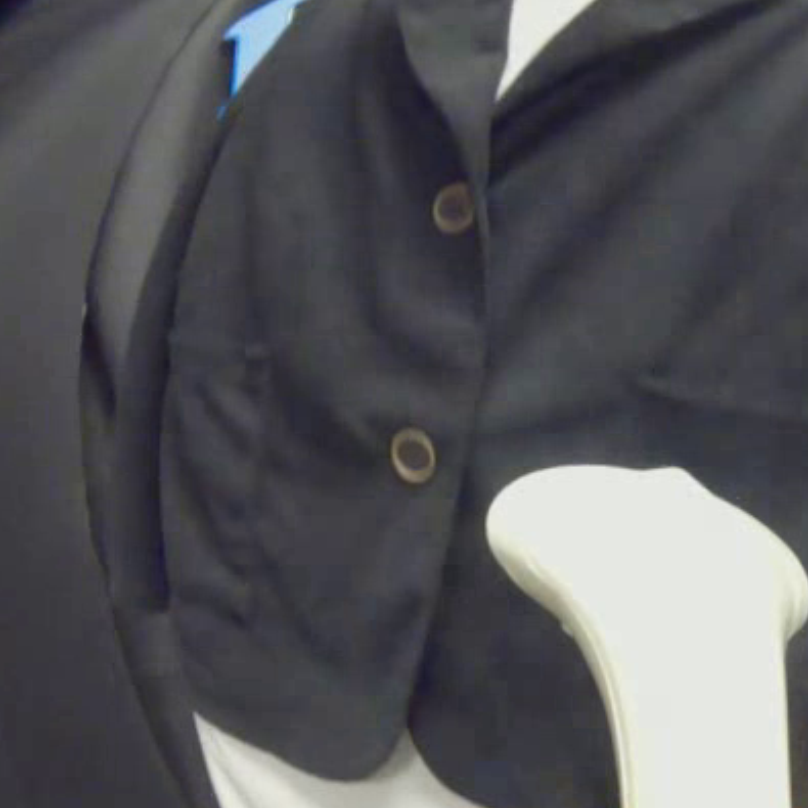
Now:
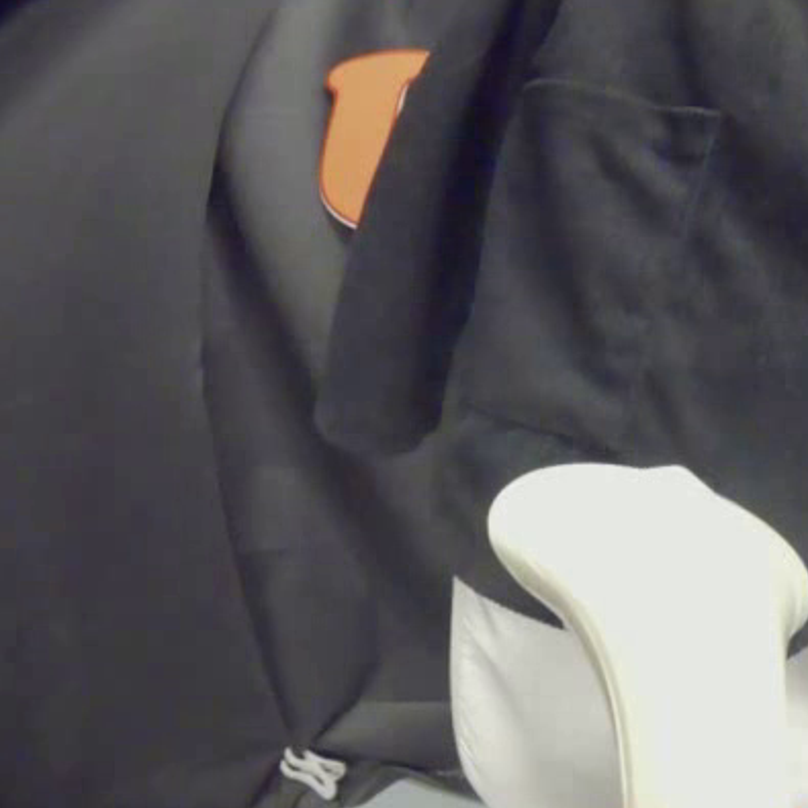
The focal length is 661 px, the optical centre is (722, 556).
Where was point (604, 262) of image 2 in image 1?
[220, 484]
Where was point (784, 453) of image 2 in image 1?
[339, 613]
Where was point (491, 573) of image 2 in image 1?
[196, 699]
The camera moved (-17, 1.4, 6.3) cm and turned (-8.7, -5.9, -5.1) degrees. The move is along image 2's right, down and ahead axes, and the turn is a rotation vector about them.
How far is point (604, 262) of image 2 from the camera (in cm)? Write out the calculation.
Match in image 1: (220, 484)
Lens distortion: too large to triangulate
Depth ~ 19.7 cm
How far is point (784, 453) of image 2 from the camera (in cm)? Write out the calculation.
Match in image 1: (339, 613)
Lens distortion: too large to triangulate
Depth ~ 22.2 cm
